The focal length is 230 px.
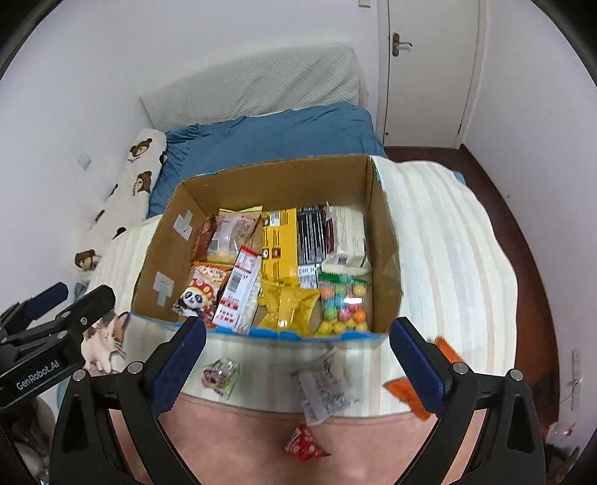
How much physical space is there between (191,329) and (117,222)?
1.14 metres

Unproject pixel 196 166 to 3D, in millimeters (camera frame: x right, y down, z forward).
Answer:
(-546, -479, 1138)

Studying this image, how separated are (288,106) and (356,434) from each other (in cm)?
165.8

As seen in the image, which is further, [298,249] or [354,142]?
[354,142]

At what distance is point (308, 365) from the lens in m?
0.29

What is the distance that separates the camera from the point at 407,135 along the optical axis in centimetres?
160.7

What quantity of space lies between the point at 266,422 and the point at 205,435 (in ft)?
0.36

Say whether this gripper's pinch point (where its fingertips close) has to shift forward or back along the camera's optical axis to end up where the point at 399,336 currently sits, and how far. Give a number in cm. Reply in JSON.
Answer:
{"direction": "back", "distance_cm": 3.5}

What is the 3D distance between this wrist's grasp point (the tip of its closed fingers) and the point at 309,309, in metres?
0.17

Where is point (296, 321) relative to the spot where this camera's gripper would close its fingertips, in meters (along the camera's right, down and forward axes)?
(0.001, 0.050, 0.156)

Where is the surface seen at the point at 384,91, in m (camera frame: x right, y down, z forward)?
(0.654, -1.175, 1.282)

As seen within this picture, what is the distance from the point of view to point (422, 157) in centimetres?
159.5

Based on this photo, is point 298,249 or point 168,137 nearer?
point 298,249

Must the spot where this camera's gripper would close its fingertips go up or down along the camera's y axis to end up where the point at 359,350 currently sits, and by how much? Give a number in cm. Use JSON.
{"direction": "down", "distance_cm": 9.2}

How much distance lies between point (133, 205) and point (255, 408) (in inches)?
44.50

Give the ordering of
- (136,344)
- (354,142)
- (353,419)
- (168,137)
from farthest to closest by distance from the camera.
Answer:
(168,137) → (354,142) → (136,344) → (353,419)

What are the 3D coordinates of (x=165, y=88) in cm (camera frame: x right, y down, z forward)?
(-89.3, -114.0, 109.9)

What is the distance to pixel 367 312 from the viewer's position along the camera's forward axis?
0.965 feet

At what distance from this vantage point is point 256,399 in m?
0.28

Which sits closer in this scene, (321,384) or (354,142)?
(321,384)

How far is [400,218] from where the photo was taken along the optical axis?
344 millimetres

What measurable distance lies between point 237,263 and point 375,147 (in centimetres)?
96.2

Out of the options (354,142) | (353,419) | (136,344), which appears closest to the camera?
(353,419)

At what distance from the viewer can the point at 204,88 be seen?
45.84 inches

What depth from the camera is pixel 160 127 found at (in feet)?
4.38

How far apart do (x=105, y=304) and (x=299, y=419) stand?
27.3 cm

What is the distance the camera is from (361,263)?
1.007 feet
